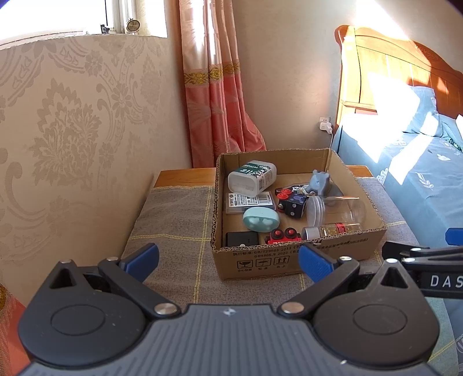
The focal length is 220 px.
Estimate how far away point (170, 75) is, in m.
0.653
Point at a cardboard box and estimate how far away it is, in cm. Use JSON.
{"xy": [272, 260], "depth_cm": 26.7}
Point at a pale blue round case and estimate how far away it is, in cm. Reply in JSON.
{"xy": [261, 219], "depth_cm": 33.2}
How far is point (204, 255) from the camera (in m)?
0.337
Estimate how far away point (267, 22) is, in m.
1.009
